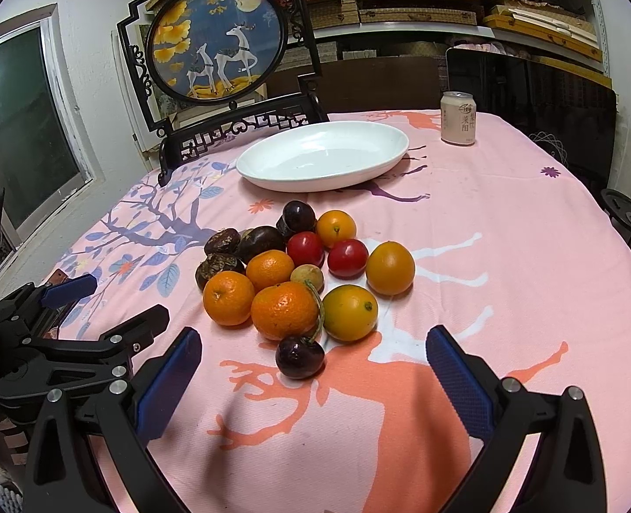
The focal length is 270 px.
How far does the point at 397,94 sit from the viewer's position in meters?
0.988

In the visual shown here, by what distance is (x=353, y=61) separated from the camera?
955 millimetres

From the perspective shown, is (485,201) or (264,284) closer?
(264,284)

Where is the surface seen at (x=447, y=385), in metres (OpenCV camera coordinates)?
(0.052, 0.051, 0.089)

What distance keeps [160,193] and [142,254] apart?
8.61 inches

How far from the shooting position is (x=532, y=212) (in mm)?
221

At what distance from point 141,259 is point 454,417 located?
0.356 meters

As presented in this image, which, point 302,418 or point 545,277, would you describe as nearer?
point 302,418

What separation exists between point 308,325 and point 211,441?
96 mm

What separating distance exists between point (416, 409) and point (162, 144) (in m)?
0.632

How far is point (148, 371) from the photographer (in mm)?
73

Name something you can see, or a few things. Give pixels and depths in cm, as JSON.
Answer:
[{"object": "dark cherry", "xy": [300, 356], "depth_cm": 14.2}, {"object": "empty white plate", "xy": [276, 181], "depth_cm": 29.0}, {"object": "orange", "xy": [284, 310], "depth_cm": 15.9}, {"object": "pink tablecloth", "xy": [516, 251], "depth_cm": 19.0}]

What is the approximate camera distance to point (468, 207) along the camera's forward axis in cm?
25.0

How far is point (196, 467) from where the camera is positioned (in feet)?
0.362

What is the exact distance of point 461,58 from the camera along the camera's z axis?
735 millimetres

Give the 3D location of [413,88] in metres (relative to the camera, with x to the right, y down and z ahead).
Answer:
(0.427, -0.728, 0.945)

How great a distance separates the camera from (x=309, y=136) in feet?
1.506

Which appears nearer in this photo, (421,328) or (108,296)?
(421,328)
